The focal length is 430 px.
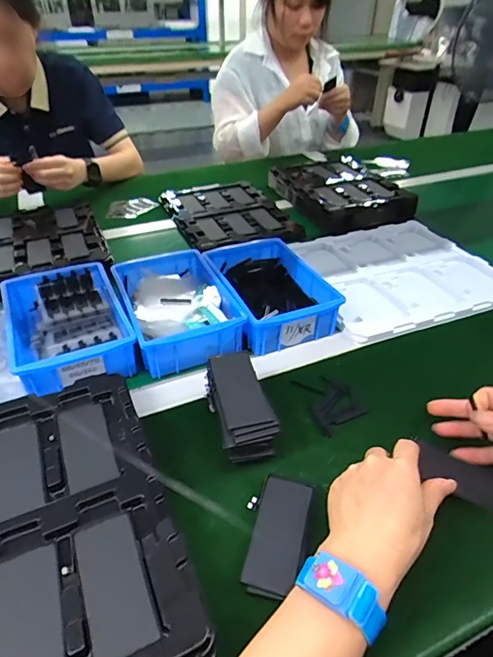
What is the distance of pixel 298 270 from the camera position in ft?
2.151

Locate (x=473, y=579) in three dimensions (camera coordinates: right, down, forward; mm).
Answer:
(185, 205, 350)

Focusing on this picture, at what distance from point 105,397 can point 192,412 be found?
9.8 cm

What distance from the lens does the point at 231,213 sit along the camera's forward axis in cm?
89.7

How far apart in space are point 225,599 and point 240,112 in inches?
52.72

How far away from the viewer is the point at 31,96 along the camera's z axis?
3.335 ft

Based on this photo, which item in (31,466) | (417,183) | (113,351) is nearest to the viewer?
(31,466)

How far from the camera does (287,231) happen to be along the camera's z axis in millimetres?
837

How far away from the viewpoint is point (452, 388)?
0.532 metres

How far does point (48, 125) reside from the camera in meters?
1.102

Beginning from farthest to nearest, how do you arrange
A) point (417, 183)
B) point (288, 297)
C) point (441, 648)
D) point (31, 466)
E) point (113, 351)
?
1. point (417, 183)
2. point (288, 297)
3. point (113, 351)
4. point (31, 466)
5. point (441, 648)

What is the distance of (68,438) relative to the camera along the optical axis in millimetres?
402

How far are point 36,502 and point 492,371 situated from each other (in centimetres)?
53.4

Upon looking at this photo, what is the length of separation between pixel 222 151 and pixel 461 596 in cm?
127.8

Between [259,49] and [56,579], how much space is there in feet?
5.034

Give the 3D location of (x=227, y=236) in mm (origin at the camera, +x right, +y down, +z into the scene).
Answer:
(-37, -181, 837)

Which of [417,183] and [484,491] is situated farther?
[417,183]

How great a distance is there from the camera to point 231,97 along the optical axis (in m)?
1.319

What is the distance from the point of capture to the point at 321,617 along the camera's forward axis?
0.268 m

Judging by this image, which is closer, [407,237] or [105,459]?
[105,459]

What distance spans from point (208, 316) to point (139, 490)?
0.870ft

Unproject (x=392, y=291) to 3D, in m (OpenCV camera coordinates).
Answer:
(0.231, -0.058, 0.681)

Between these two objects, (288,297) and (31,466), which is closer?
(31,466)
